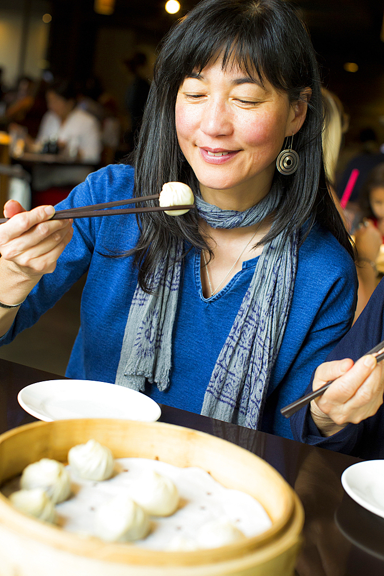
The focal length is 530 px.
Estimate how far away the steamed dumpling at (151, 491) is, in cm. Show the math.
Edges: (139, 478), (175, 511)
Physical size ≈ 5.1 cm
Size in pixels = √((175 - 139)² + (511 - 478)²) = 49 px
Depth = focal length · physical size / size in pixels = 530 · 5.1 / 49 = 55.2 cm
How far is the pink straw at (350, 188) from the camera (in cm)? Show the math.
Edges: (356, 168), (341, 207)
Physical size ≈ 32.8 cm
Size in pixels = √((356 - 341)² + (207 - 168)²) = 42 px
Depth = focal length · physical size / size in pixels = 530 · 32.8 / 42 = 413.9 cm
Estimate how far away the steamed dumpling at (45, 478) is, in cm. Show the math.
Edges: (24, 469), (71, 490)
Physical size ≈ 5.5 cm
Size in pixels = √((71 - 24)² + (490 - 469)²) = 51 px
Depth = focal length · physical size / size in pixels = 530 · 5.5 / 51 = 57.2 cm
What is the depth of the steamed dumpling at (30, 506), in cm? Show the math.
Edges: (9, 498), (56, 517)
Physical size ≈ 4.9 cm
Size in pixels = √((56 - 9)² + (517 - 498)²) = 51 px
Depth = focal length · physical size / size in pixels = 530 · 4.9 / 51 = 50.9 cm
